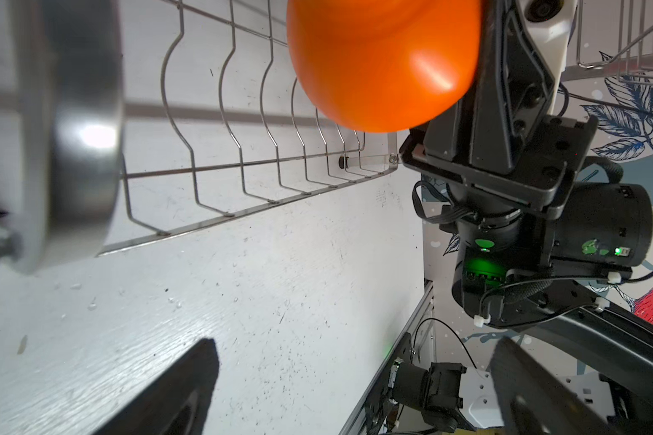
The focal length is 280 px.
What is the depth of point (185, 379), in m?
0.077
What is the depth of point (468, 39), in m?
0.119
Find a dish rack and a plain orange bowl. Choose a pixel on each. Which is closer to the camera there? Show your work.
Dish rack: at (173, 115), depth ~ 20.2 cm
Plain orange bowl: at (384, 1), depth ~ 10.5 cm
Comparison: 10.5 < 20.2
Answer: plain orange bowl
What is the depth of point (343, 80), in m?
0.128
